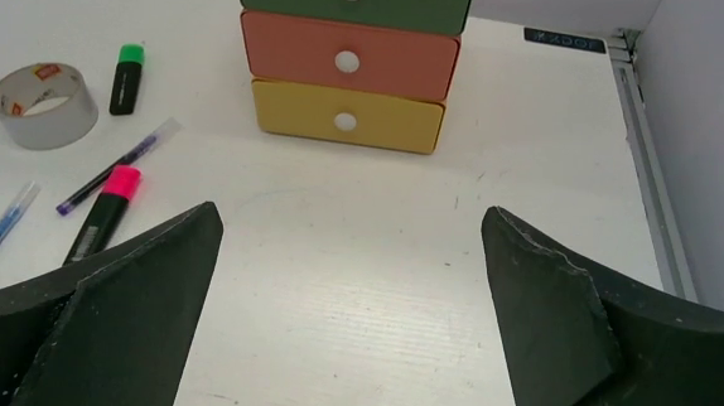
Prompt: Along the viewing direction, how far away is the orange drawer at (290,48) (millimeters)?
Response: 435 mm

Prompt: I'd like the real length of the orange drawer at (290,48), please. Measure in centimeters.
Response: 18.5 cm

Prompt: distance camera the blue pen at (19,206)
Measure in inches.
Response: 17.6 in

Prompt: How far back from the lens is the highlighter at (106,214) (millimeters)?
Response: 432 mm

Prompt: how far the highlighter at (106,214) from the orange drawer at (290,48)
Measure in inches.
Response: 8.6 in

